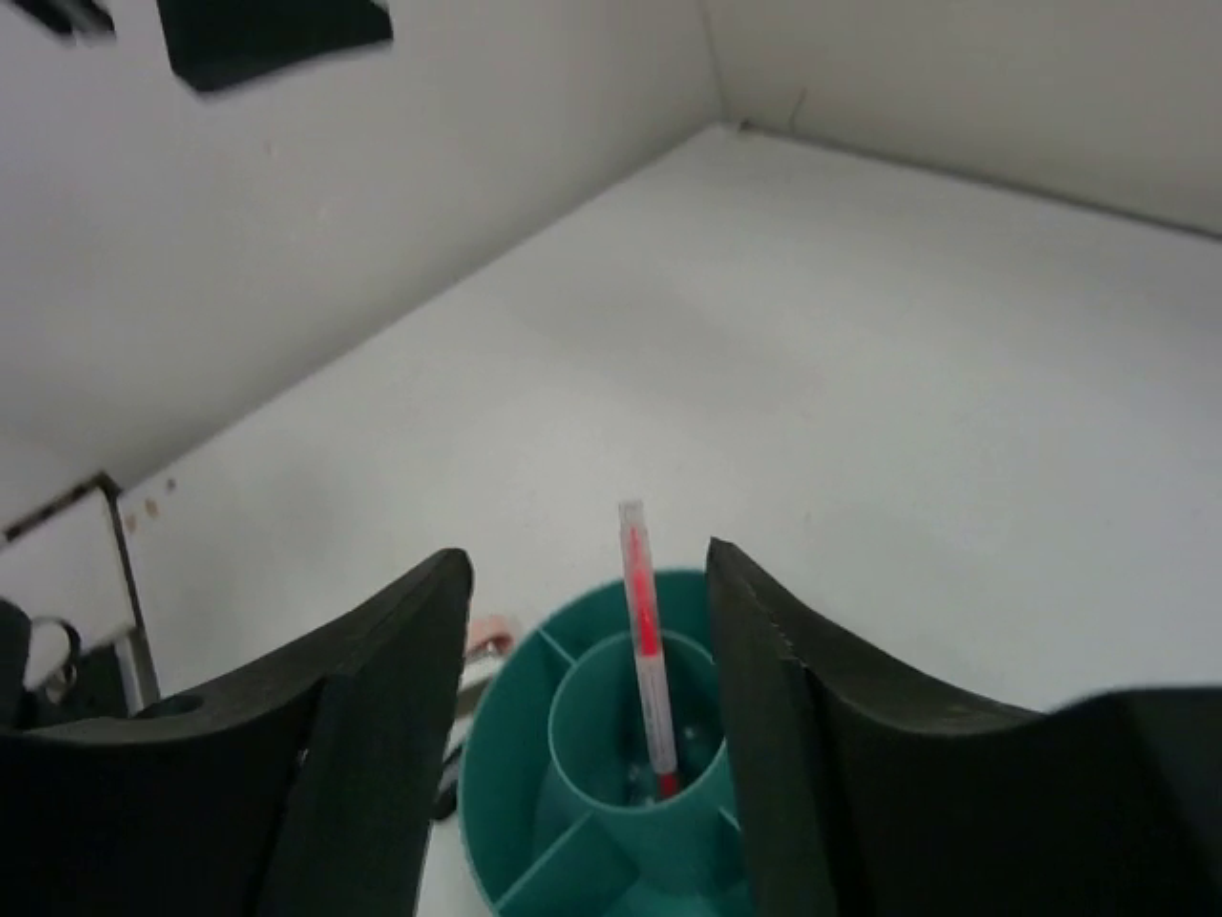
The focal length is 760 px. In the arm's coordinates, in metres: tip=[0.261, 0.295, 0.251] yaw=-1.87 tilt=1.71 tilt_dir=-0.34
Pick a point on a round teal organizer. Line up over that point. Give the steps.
Round teal organizer: pixel (554, 740)
Where the gripper would land: (700, 794)
Offset right in the image ~ -0.047 m
Offset up in the image ~ 0.024 m
Image right, in the arm's axes = (cos(yaw), sin(yaw)) = (cos(-1.87), sin(-1.87)) = (-0.295, -0.956)
Image up, in the arm's axes = (-sin(yaw), cos(yaw)) = (0.956, -0.295)
Move = offset right * image right + offset up * image up = -0.047 * (-0.295, -0.956) + 0.024 * (0.956, -0.295) = (0.037, 0.038) m
Goal = tip + move = (0.261, 0.295) + (0.037, 0.038) = (0.298, 0.333) m
Length of the move = sqrt(0.037**2 + 0.038**2) = 0.053 m
Lined up to begin with (within 0.02 m)? 0.053 >= 0.02, so no
